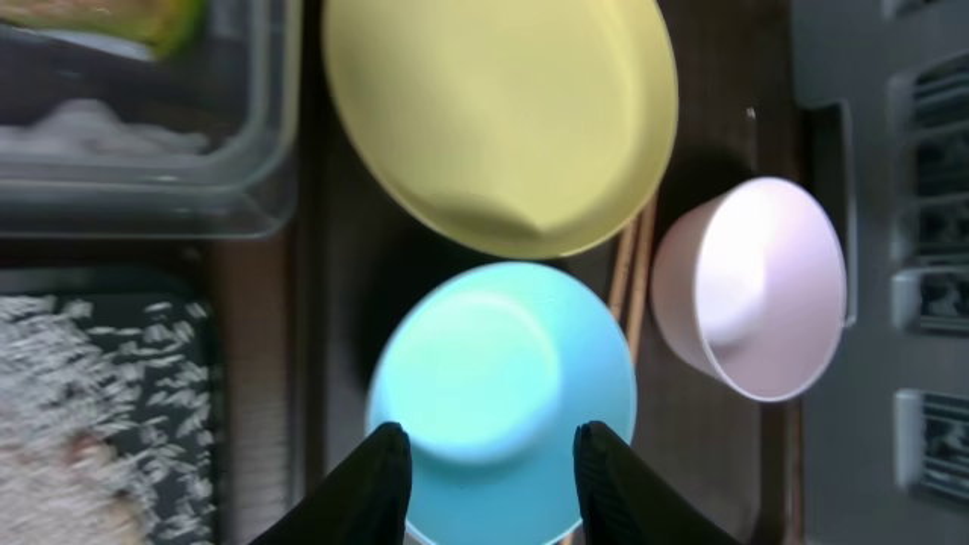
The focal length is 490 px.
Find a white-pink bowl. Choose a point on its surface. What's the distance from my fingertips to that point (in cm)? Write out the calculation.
Where the fingertips would meet: at (483, 447), depth ≈ 9.5 cm
White-pink bowl: at (748, 271), depth ≈ 30.9 cm
Forward = object depth − fingertip depth = 30.9 − 9.5 = 21.4 cm
Right of the fingertips ≈ 16.5 cm
Down from the fingertips ≈ -3.5 cm
Distance = √(forward² + right² + down²) = √(21.4² + 16.5² + (-3.5)²) = 27.2 cm
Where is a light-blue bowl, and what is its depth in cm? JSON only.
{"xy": [503, 370], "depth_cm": 24.5}
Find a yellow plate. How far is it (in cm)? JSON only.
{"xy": [506, 96], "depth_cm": 25.0}
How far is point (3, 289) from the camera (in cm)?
17.0
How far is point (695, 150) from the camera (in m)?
0.305
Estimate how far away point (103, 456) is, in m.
0.180
